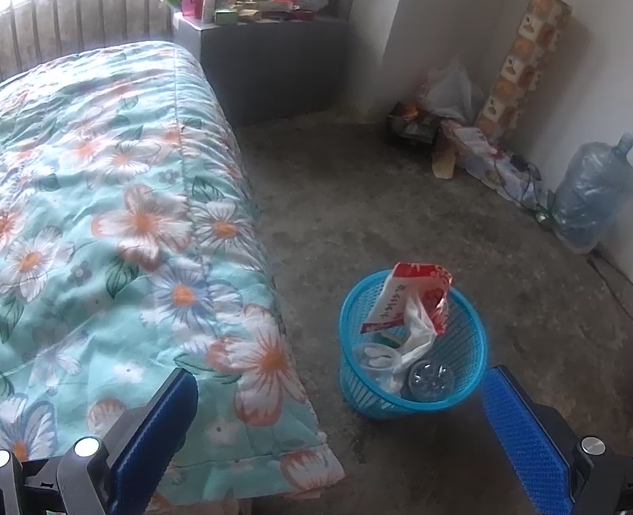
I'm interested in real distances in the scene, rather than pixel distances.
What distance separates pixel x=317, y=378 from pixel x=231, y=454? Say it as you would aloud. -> fifty-six centimetres
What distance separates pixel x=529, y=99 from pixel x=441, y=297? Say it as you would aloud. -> one hundred twenty-five centimetres
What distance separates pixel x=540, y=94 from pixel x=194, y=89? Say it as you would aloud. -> one hundred fifty-five centimetres
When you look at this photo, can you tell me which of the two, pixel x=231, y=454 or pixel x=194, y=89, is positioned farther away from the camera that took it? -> pixel x=194, y=89
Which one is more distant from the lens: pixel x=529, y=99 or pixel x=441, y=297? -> pixel x=529, y=99
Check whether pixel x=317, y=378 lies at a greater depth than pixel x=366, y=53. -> no
